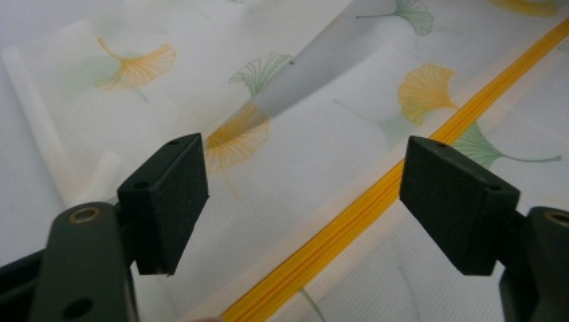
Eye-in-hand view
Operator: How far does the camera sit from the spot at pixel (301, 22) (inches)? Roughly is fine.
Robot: Looks like 9 in.
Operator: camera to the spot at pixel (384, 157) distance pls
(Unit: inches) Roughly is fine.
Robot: About 6 in from the camera.
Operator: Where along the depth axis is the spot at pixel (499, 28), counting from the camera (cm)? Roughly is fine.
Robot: Approximately 22 cm.
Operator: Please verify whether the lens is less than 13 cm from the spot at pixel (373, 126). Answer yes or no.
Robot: No.
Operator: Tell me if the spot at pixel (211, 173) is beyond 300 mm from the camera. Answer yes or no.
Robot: No.
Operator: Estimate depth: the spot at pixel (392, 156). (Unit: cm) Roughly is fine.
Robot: I'd say 16 cm.
